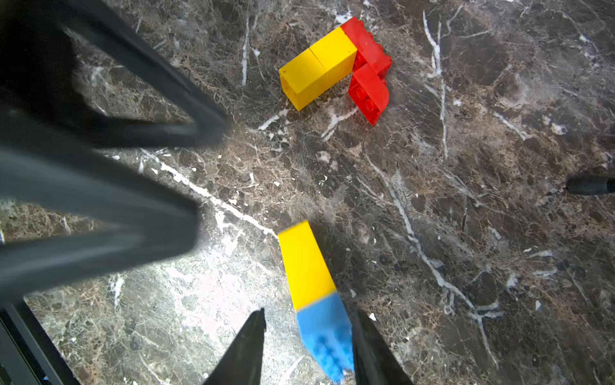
Question: Looking at this image, is the blue lego brick seen at (x=325, y=326) to the left of the gripper? (Y/N)
Answer: N.

Question: So if the small yellow plastic brick seen at (x=310, y=281) were to go to where the blue lego brick seen at (x=325, y=326) is, what's that move in the camera's left/right, up/down and forward/back? Report lengths in centimeters. Positive means right and up and forward.
Answer: [0.8, -1.6, -2.5]

